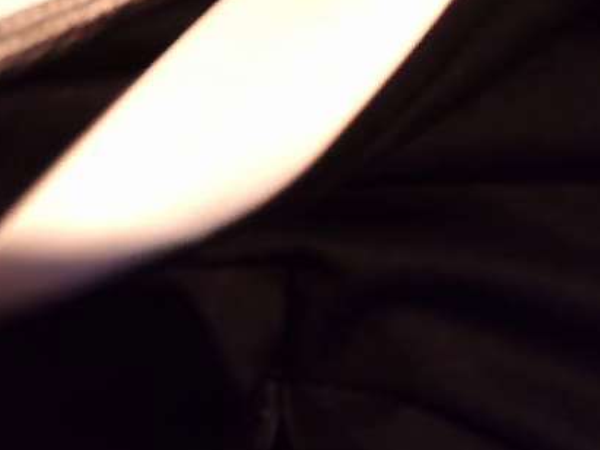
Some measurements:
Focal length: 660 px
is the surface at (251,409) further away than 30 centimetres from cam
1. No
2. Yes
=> 1. No
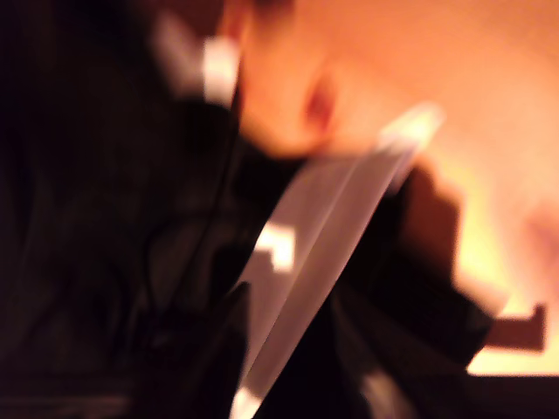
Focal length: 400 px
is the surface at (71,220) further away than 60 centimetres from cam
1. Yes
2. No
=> 2. No
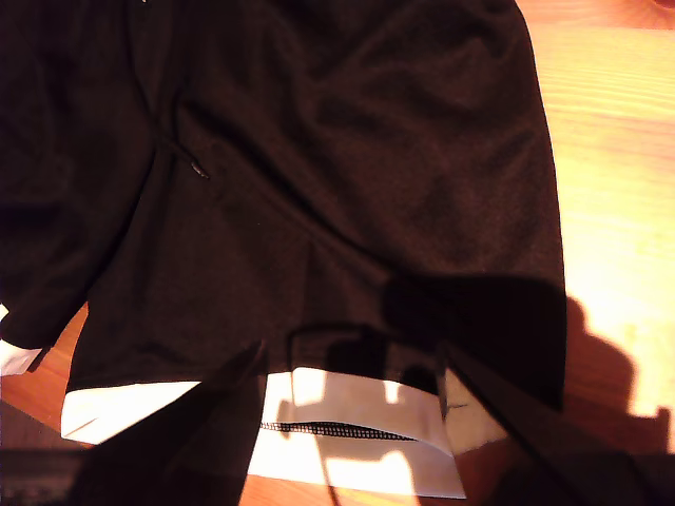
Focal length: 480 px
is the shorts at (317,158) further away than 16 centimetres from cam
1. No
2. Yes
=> 2. Yes
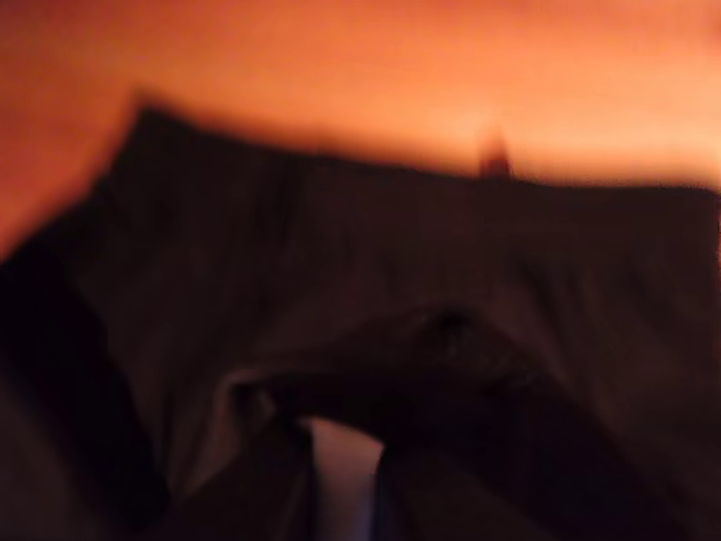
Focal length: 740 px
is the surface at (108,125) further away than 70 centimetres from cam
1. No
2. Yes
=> 1. No
